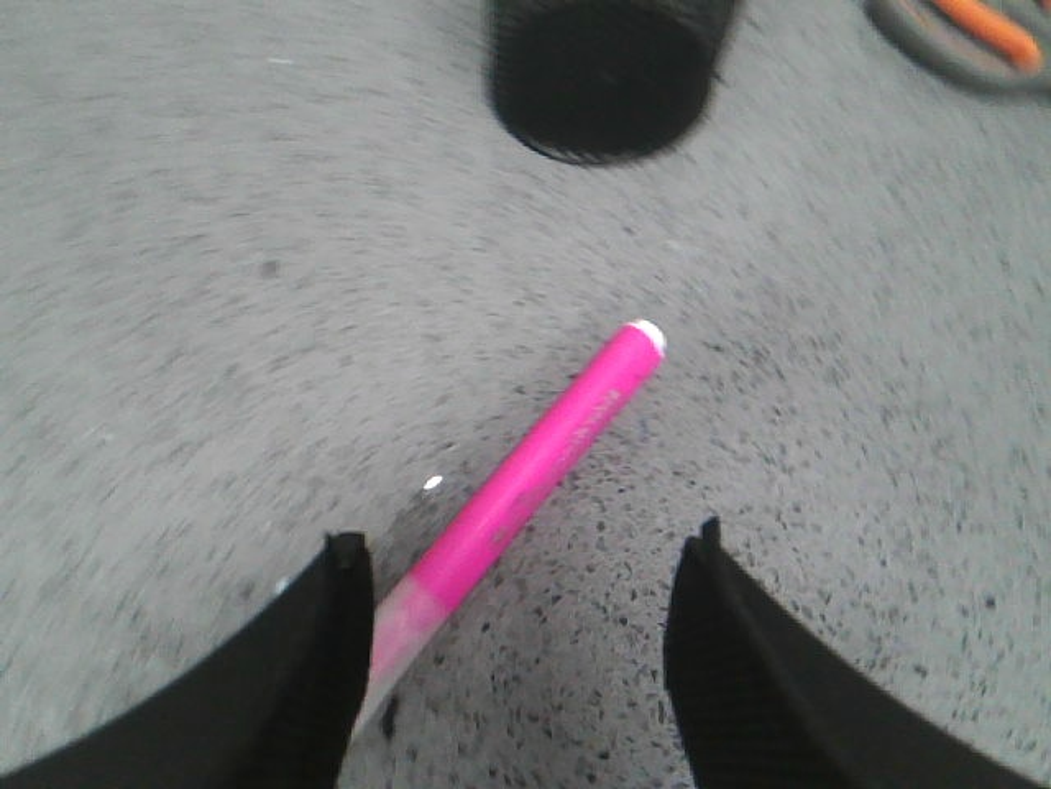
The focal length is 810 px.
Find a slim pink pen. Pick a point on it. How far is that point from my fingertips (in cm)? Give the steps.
Where the fingertips would meet: pixel (523, 592), depth ≈ 11.6 cm
Slim pink pen: pixel (424, 599), depth ≈ 20.3 cm
Ahead = object depth - fingertip depth = 20.3 - 11.6 = 8.7 cm
Right of the fingertips ≈ -2.5 cm
Down from the fingertips ≈ 2.6 cm
Total distance = √(ahead² + right² + down²) = √(8.7² + (-2.5)² + 2.6²) = 9.4 cm
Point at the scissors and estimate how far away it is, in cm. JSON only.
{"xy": [987, 45], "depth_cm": 29.8}
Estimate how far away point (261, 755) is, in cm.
6.6
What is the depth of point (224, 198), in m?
0.272
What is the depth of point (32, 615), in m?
0.213
